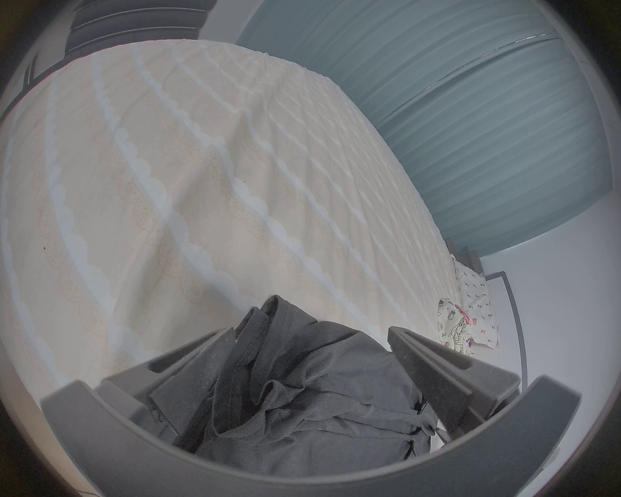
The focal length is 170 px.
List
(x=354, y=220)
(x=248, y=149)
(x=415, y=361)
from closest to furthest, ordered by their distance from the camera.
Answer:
(x=415, y=361) → (x=248, y=149) → (x=354, y=220)

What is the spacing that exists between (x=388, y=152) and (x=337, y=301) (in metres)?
0.926

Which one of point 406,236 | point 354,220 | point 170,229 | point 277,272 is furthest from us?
point 406,236

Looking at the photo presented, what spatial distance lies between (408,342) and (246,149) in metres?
0.234

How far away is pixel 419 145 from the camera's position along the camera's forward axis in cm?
103.1

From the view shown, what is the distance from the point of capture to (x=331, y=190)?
26.2cm

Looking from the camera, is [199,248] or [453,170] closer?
[199,248]

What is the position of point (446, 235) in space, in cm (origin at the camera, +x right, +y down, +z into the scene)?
(137.0, -13.6, 139.8)

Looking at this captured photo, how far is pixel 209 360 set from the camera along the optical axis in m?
0.062

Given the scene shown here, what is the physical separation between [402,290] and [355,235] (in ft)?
0.552

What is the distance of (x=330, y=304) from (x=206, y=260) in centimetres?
13.5

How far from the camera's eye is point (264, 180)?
0.180 m

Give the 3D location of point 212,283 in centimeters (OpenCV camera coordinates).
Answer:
(-7.5, 2.7, 11.7)

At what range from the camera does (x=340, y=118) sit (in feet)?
1.520

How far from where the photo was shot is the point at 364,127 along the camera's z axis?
2.093ft

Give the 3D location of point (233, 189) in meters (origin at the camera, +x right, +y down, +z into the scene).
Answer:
(-0.076, -0.059, 0.152)

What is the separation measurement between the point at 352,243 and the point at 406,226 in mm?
328

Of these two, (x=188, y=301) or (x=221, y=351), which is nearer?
(x=221, y=351)

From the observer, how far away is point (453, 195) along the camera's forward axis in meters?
1.124

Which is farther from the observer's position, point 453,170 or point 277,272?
point 453,170

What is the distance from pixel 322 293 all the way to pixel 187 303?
0.131m

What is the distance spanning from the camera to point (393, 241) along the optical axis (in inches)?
14.24

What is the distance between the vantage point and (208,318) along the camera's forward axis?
10.6cm
